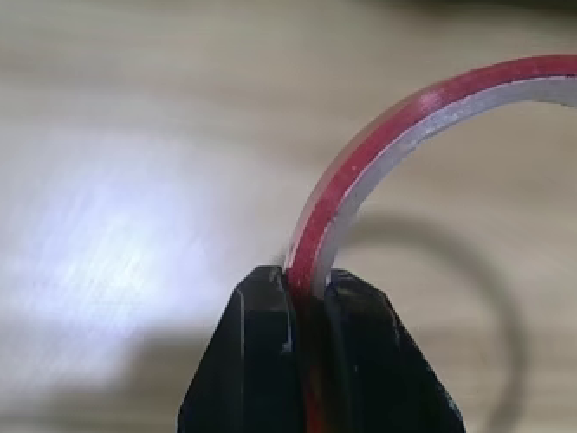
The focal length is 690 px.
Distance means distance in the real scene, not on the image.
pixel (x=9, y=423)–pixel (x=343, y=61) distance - 15 cm.
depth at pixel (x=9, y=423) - 19 cm.
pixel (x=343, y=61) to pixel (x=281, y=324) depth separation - 13 cm.
